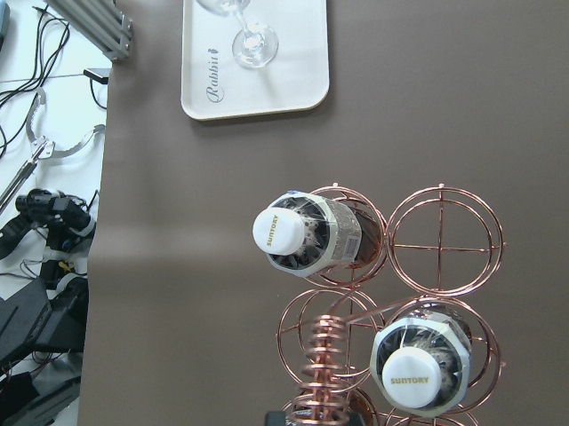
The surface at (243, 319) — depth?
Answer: Approximately 22.1 inches.
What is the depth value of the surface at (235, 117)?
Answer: About 23.8 inches from the camera.
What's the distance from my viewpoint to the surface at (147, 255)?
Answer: The surface at (147, 255) sits about 23.7 inches away.
